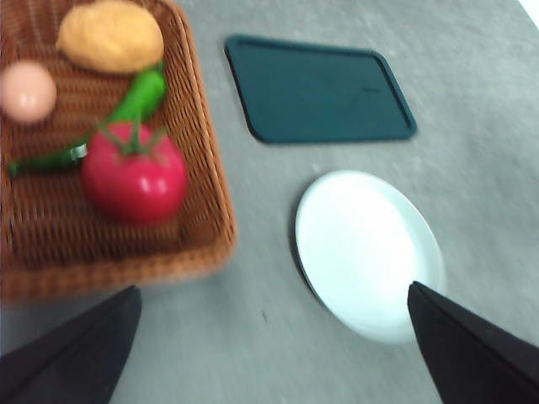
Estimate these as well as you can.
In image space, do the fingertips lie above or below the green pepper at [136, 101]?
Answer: below
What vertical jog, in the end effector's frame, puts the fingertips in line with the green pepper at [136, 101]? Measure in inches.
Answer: 1.4 in up
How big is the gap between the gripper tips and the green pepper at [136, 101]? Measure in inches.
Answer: 11.4 in
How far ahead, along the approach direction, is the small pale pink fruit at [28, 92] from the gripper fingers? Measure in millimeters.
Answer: 215 mm
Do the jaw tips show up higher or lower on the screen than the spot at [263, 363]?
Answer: higher
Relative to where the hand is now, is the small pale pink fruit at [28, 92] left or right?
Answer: left
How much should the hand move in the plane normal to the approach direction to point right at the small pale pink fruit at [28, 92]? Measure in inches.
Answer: 7.9 in left; 1.8 in up
